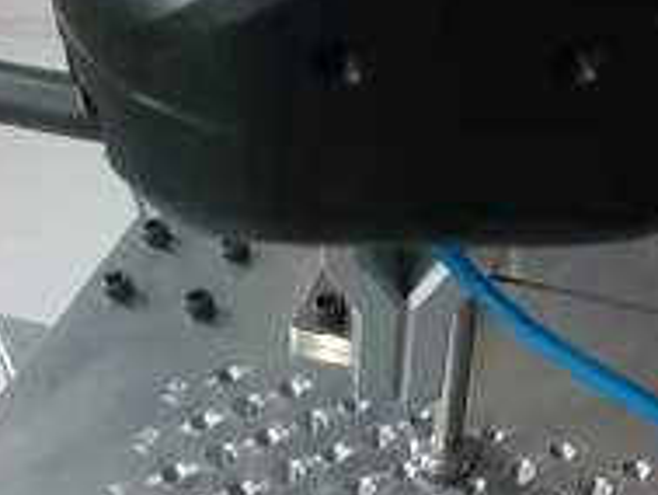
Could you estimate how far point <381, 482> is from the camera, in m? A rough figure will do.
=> Approx. 0.29 m
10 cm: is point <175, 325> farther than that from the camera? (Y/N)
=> Y
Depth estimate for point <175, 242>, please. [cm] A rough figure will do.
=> Approx. 37 cm
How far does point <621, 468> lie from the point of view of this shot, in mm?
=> Approx. 288 mm
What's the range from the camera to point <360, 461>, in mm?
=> Approx. 292 mm
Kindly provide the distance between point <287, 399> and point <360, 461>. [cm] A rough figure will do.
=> Approx. 3 cm
